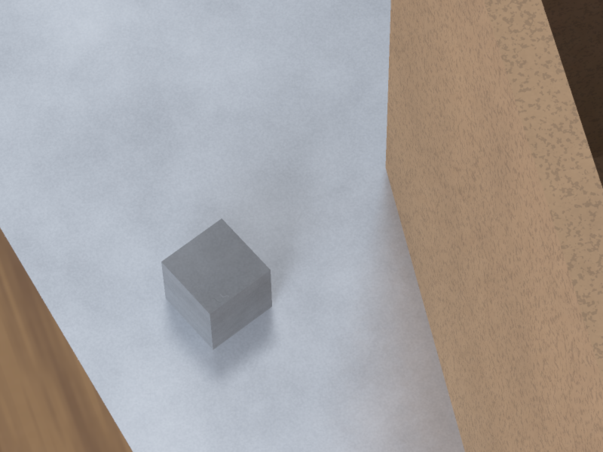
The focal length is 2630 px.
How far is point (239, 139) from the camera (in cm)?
88.2
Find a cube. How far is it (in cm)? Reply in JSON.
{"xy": [217, 283], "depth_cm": 82.6}
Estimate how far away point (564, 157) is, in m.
0.620
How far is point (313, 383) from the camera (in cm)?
83.6
